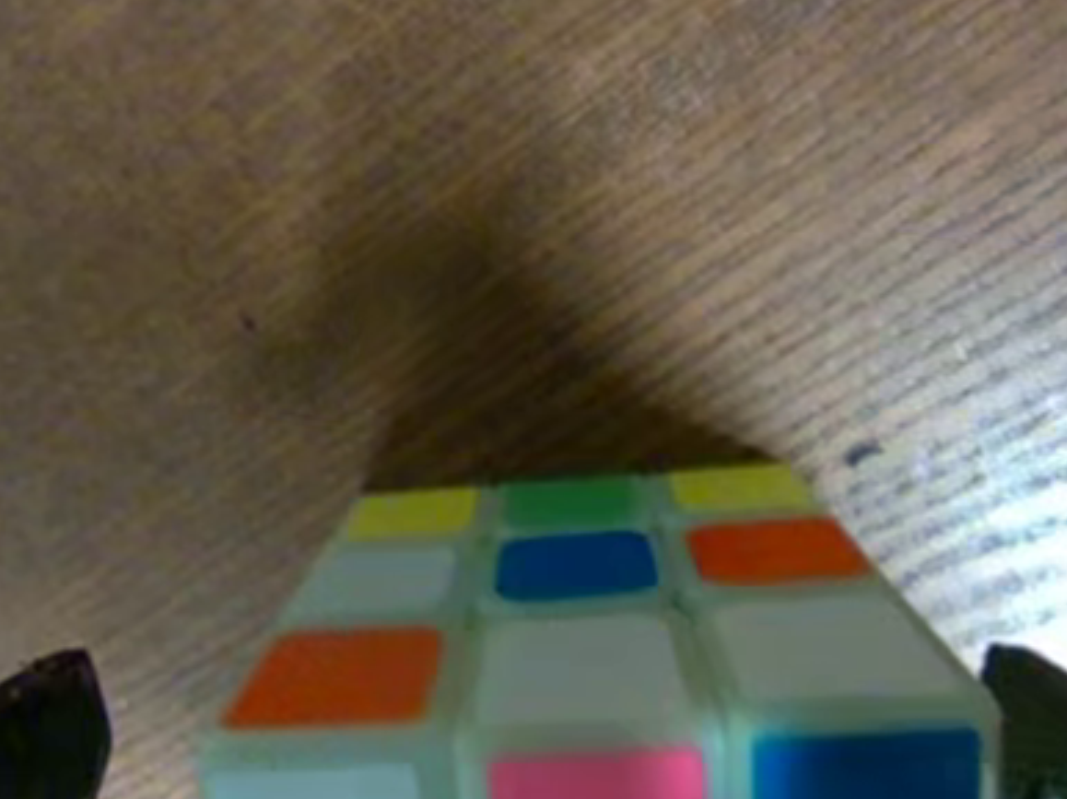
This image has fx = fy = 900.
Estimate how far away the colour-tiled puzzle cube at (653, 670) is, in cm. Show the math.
Real span ≈ 5.5 cm
Endpoints: (252, 670), (963, 670)
Span in pixels = 963 − 252 = 711 px
Distance from the camera = focal length × real span / span in pixels = 900 × 5.5 / 711 = 7.0 cm
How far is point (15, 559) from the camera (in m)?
0.121
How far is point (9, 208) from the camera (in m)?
0.112
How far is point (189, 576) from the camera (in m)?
0.121
